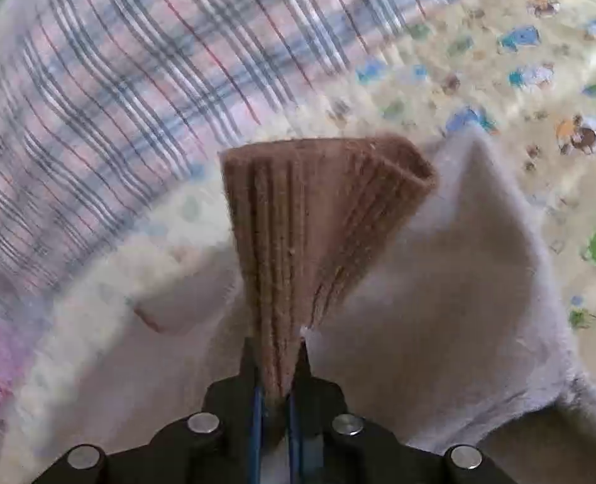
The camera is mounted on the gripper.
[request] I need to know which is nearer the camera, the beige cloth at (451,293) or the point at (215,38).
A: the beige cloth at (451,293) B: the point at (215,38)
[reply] A: the beige cloth at (451,293)
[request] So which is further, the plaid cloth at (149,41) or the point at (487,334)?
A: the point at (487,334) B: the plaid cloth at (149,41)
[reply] B: the plaid cloth at (149,41)
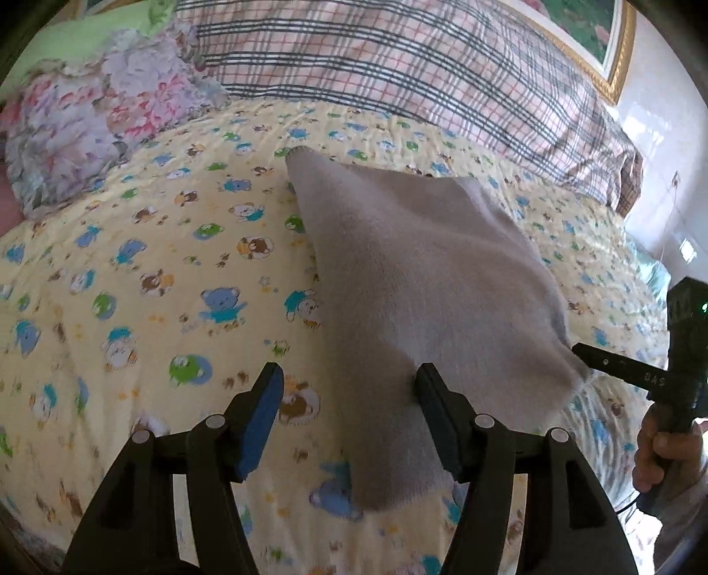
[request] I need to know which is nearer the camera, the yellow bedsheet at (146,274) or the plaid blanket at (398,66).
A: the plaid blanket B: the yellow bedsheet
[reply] B: the yellow bedsheet
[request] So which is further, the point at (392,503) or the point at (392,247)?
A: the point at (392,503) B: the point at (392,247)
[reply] B: the point at (392,247)
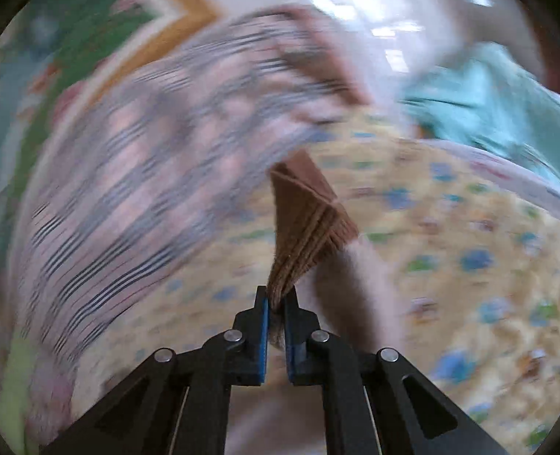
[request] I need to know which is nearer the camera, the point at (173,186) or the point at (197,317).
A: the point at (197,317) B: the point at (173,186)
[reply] A: the point at (197,317)
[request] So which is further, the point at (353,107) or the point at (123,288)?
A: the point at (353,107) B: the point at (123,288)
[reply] B: the point at (123,288)
